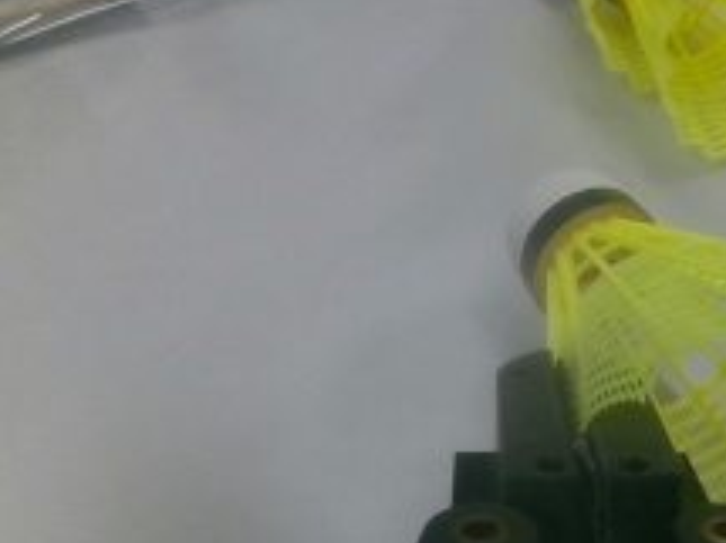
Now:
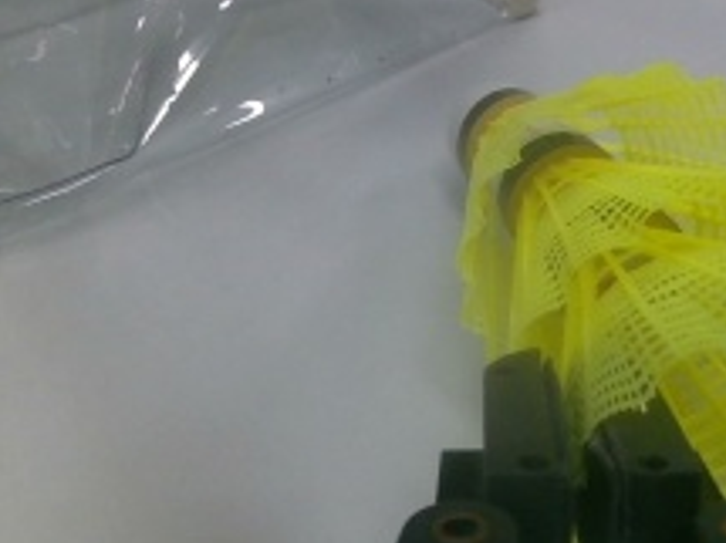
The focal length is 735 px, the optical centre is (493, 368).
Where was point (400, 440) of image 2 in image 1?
[484, 134]
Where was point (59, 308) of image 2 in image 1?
[207, 59]
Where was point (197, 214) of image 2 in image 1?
out of view
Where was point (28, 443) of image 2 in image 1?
[199, 140]
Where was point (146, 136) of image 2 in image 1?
out of view
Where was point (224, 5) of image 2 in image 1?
out of view
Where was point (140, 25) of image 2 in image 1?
out of view
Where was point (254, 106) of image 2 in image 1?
out of view
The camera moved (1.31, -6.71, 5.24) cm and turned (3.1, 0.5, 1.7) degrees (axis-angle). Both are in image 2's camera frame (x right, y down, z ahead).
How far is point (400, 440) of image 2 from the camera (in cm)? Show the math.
Same point in image 1: (484, 134)
Lens distortion: small
Without the rotation = (484, 134) rotated by (-3.1, -0.5, -1.7) degrees = (472, 178)
Disparity in y = 178 - 440 = -262 px
Pixels from centre = 178 - 368 = -190 px
Depth = (focal length * move down - pixels from centre * move ahead) / disparity = (735 * (-6.71) - (-190) * 5.24) / (-262) = (-4931.85 - (-995.6)) / (-262) = -3936.25 / (-262) = 15.0 cm
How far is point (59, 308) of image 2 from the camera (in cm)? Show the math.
Same point in image 1: (207, 59)
Lens distortion: small
Without the rotation = (207, 59) rotated by (-3.1, -0.5, -1.7) degrees = (197, 112)
Disparity in y = 112 - 308 = -196 px
Pixels from centre = 112 - 368 = -256 px
Depth = (focal length * move down - pixels from centre * move ahead) / disparity = (735 * (-6.71) - (-256) * 5.24) / (-196) = (-4931.85 - (-1341.44)) / (-196) = -3590.41 / (-196) = 18.3 cm
